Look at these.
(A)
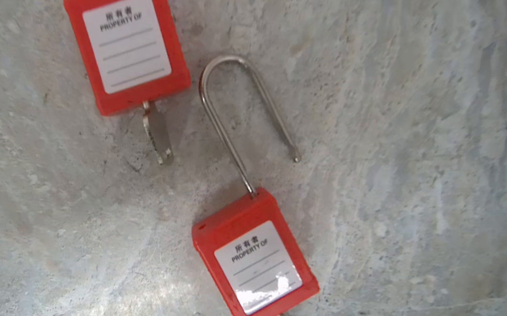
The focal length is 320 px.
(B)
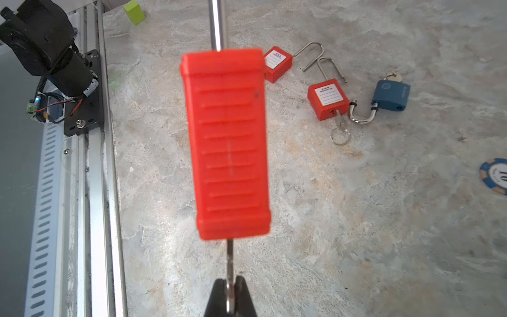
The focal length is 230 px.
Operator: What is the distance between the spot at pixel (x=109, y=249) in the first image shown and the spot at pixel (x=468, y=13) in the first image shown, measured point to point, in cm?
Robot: approximately 19.4cm
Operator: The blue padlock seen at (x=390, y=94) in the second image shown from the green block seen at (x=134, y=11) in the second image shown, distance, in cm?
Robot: approximately 51.9cm
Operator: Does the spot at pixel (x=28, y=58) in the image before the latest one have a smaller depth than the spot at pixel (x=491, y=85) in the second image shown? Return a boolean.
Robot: true
